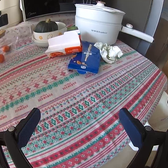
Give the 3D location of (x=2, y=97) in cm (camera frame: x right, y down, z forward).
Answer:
(-24.0, 4.1, 19.8)

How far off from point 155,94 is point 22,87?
42.3 cm

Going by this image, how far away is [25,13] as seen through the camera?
28.8cm

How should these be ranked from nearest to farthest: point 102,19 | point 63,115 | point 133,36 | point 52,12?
point 63,115, point 102,19, point 52,12, point 133,36

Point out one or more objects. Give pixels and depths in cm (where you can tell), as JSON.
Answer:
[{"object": "grey fridge", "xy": [152, 17]}, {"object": "white appliance", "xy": [4, 9]}, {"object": "blue snack box", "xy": [85, 59], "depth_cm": 28.3}, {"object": "dark squash", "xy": [48, 29], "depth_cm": 30.0}, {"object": "patterned tablecloth", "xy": [68, 101], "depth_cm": 22.2}, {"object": "white electric pot", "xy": [98, 24], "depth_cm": 30.9}]

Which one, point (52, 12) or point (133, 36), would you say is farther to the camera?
point (133, 36)

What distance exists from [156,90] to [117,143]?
233mm

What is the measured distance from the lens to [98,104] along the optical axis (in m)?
0.219

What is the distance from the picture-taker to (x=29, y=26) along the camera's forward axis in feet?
1.230

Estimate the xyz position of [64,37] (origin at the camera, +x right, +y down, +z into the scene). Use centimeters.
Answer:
(-6.4, -15.3, 27.8)

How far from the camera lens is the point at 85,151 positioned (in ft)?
0.495

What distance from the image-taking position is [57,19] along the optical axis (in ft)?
1.413

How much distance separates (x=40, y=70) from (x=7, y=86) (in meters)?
0.127

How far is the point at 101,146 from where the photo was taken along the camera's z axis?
0.158 meters

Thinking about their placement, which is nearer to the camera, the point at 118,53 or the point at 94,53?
the point at 118,53

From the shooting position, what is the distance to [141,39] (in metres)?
0.463

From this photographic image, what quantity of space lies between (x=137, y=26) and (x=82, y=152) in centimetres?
67.1

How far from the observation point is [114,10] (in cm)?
25.1
